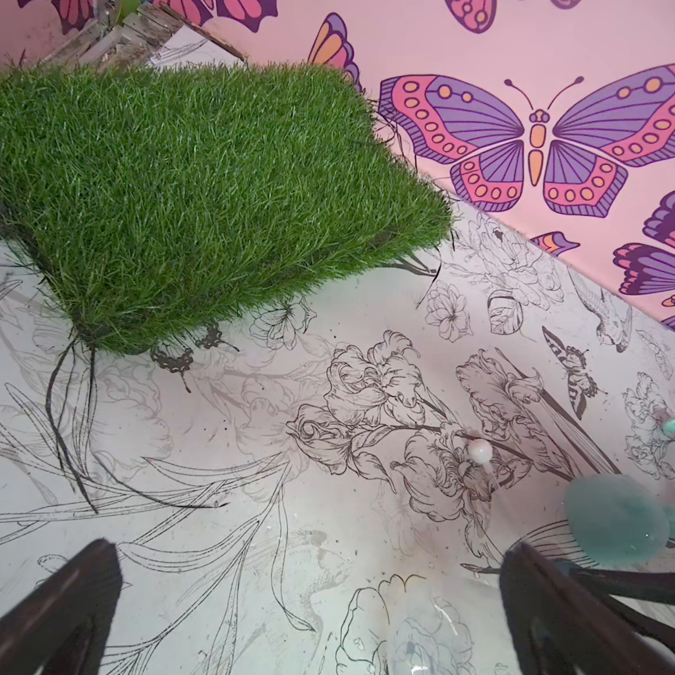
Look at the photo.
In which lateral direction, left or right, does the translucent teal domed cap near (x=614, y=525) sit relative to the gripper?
Right.
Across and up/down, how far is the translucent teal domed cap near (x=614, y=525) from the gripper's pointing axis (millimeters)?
Right 242 mm, down 176 mm.
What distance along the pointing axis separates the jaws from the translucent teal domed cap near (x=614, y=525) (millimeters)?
Around 155 mm.
